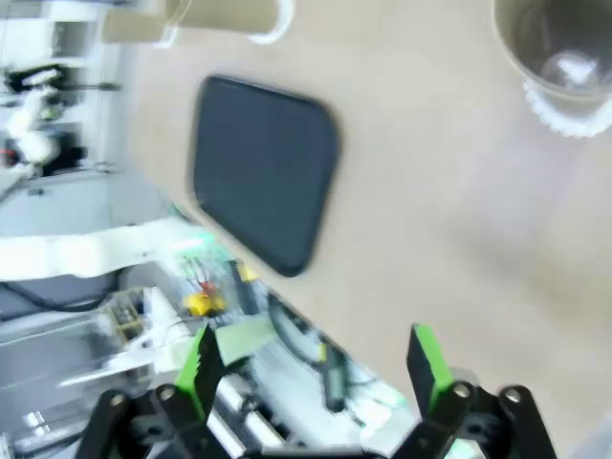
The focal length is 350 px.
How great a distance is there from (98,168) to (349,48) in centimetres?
411.5

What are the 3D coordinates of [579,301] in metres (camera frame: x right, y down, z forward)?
(0.251, 0.059, 0.253)

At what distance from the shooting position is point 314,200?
1.485ft

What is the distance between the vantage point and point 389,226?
0.392m

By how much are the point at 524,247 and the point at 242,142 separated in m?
0.433

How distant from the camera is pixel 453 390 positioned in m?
0.095

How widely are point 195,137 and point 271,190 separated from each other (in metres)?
0.242

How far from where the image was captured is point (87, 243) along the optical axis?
0.732 m

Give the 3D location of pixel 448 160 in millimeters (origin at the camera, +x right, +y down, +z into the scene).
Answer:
(139, -80, 328)

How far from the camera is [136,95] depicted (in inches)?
32.99

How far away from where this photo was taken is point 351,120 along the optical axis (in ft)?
1.302

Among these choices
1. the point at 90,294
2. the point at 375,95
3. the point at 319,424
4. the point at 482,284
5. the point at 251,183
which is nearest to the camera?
the point at 482,284

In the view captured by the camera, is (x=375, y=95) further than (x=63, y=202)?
No

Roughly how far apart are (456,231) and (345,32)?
27.0 cm

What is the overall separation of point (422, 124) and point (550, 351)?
271 millimetres

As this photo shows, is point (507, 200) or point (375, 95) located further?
point (375, 95)

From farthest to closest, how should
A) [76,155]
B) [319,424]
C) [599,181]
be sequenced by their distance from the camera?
[76,155] → [319,424] → [599,181]

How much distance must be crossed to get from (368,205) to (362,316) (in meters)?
0.148

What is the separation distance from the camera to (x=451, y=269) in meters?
0.347

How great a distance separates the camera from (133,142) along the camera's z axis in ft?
2.949

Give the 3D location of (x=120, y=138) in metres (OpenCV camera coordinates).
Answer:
(-2.156, -1.134, 3.398)

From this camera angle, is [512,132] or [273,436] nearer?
[512,132]

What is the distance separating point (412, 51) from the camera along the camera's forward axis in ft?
1.060
